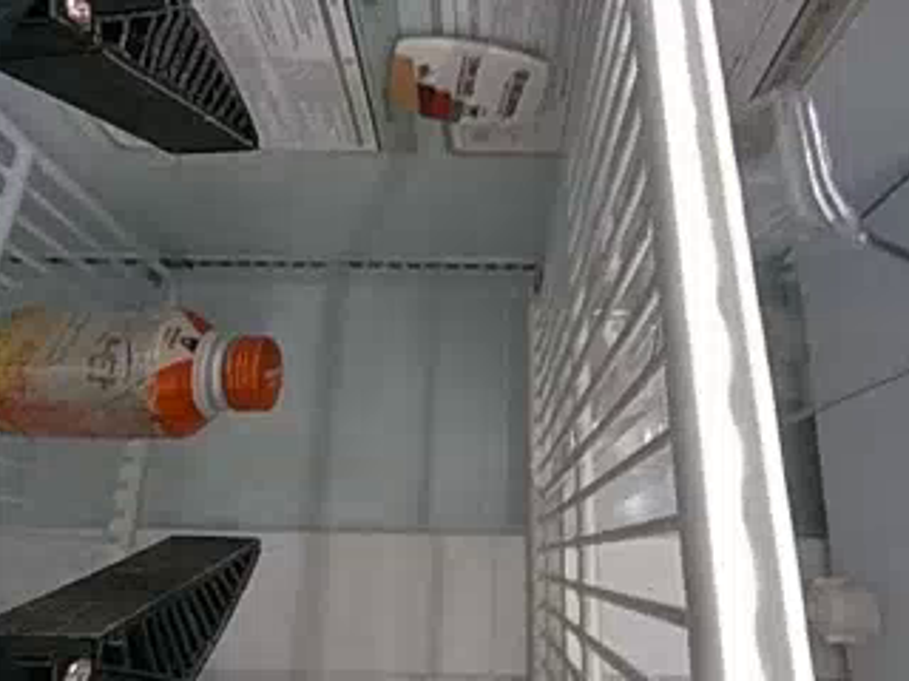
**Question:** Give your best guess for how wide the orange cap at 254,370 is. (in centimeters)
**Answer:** Best guess: 3.0 cm.

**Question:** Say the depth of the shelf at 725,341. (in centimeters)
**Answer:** It's about 9.9 cm away.

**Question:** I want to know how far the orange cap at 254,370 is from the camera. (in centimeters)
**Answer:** Roughly 29.4 cm.

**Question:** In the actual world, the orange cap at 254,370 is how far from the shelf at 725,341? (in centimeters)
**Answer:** Best guess: 24.6 cm.

